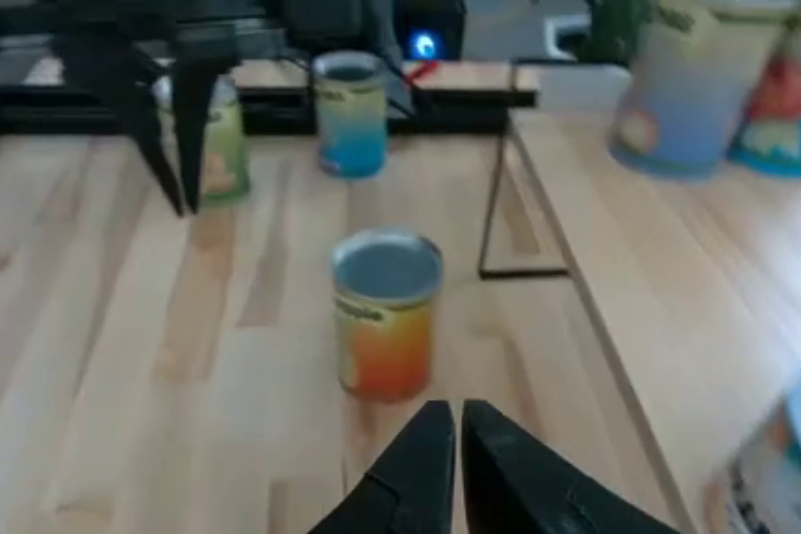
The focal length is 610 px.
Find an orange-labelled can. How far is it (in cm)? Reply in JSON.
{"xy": [384, 317], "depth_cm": 34.6}
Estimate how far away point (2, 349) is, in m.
0.423
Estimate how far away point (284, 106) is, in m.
0.657
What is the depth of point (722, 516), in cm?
19.5
